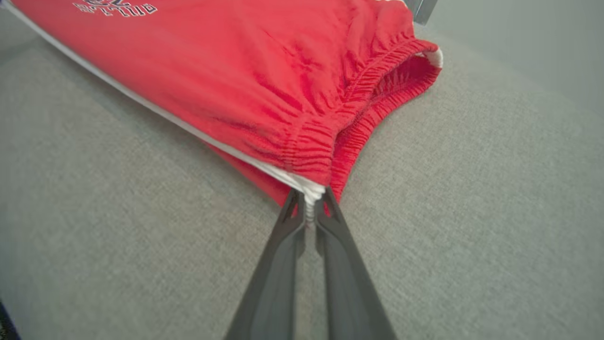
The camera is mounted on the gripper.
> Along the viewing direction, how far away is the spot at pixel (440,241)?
5.5 in.
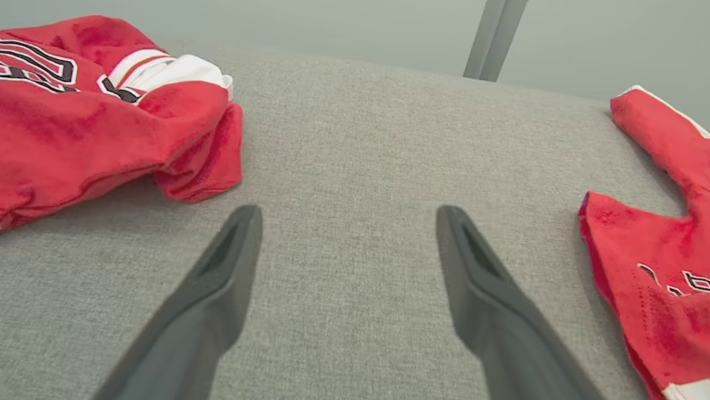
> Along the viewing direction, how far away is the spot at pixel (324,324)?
8.1 in.
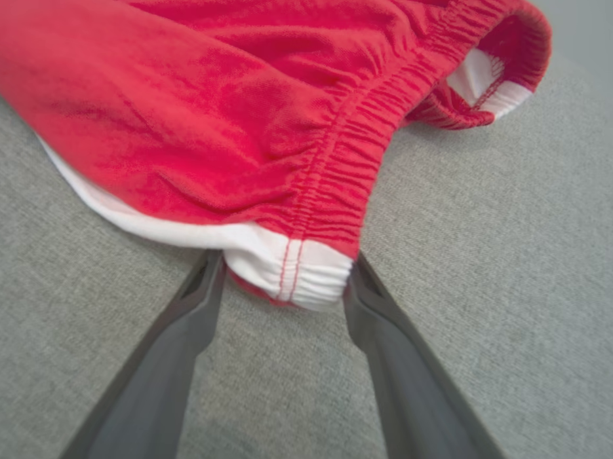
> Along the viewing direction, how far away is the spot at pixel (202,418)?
3.8 in.
